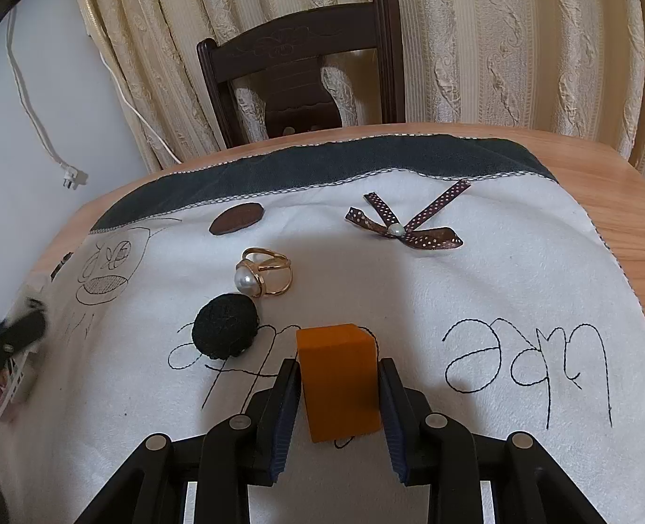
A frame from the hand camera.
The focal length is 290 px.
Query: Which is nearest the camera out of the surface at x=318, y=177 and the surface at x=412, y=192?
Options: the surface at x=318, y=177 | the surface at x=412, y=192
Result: the surface at x=412, y=192
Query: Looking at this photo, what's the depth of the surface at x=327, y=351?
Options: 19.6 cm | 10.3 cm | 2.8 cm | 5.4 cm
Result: 10.3 cm
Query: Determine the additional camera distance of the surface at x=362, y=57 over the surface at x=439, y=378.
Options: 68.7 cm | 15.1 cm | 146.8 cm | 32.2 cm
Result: 32.2 cm
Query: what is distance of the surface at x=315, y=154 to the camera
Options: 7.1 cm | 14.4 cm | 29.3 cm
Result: 29.3 cm
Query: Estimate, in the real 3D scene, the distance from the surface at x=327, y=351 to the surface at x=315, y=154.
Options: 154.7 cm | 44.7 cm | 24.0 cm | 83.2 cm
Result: 24.0 cm
